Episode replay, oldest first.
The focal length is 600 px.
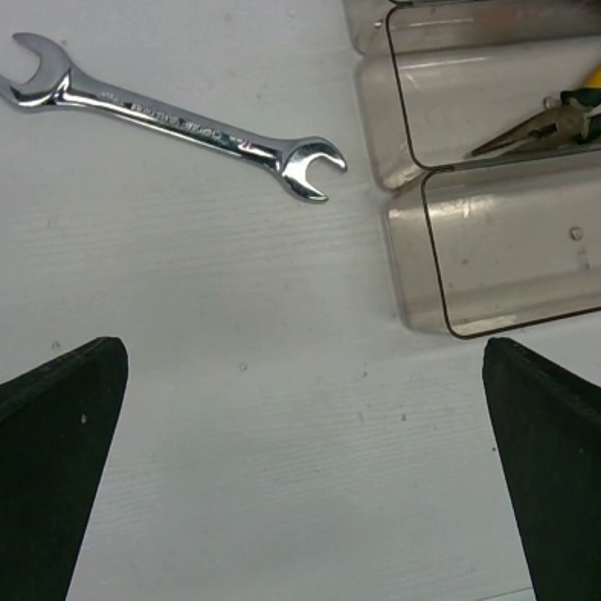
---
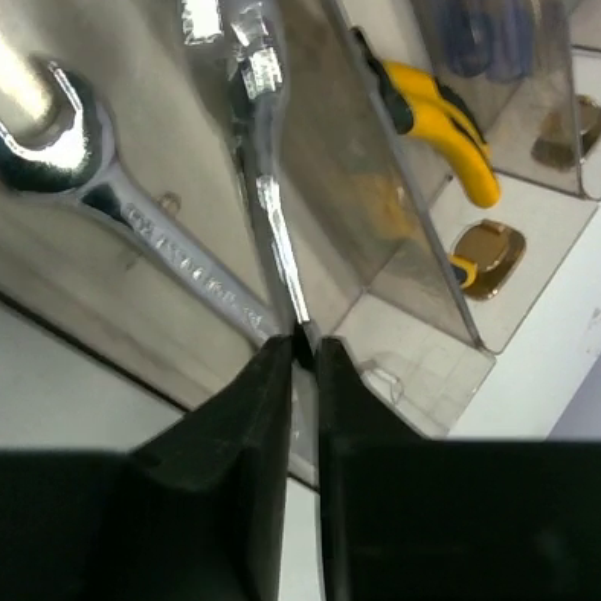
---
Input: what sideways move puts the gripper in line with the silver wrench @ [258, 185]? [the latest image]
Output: Roughly 8 mm left.
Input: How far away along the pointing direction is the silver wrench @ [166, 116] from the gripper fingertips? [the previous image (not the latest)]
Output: 178 mm along the approach axis.
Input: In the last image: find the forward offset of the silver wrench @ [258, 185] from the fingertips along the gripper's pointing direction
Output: I'd say 13 mm.
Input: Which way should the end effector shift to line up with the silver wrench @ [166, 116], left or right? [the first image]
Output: For the silver wrench @ [166, 116], it's left.
